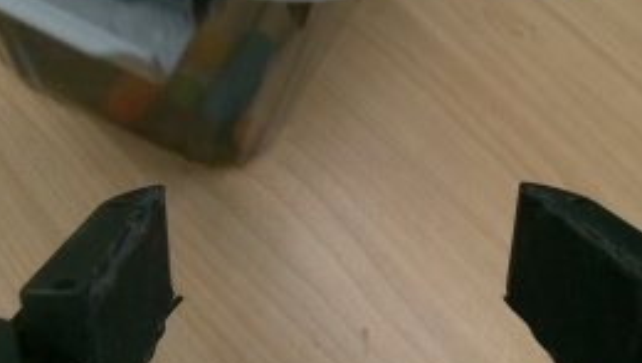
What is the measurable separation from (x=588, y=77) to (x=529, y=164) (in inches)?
3.23

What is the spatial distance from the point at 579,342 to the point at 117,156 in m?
0.185

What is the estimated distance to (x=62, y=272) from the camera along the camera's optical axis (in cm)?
6.6

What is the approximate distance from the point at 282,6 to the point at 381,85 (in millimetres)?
135

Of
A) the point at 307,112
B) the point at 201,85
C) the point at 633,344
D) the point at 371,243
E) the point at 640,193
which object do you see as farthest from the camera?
the point at 640,193

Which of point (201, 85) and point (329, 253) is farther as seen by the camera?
point (329, 253)

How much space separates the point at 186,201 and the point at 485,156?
5.69 inches

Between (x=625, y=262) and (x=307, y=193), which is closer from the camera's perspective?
(x=625, y=262)

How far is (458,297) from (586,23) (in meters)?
0.209

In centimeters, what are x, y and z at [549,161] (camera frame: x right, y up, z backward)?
(11.4, 1.0, -27.5)

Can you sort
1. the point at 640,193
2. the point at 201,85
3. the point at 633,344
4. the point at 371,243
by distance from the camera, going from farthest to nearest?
the point at 640,193
the point at 371,243
the point at 201,85
the point at 633,344

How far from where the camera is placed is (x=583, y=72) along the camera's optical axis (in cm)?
31.2

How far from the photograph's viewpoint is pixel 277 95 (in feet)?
0.653

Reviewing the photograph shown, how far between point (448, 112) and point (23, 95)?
196 millimetres

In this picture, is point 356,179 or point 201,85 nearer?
point 201,85

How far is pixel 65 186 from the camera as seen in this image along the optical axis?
0.205 metres

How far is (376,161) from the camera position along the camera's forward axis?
9.74 inches

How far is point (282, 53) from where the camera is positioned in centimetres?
16.3

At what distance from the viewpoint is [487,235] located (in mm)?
245

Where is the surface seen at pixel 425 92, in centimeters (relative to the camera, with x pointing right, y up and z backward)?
(5.3, 4.5, -27.5)

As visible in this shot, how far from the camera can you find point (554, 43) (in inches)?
12.53

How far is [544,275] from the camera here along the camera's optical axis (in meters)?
0.090

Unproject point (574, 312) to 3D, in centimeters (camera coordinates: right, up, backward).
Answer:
(3.8, -2.0, -8.2)
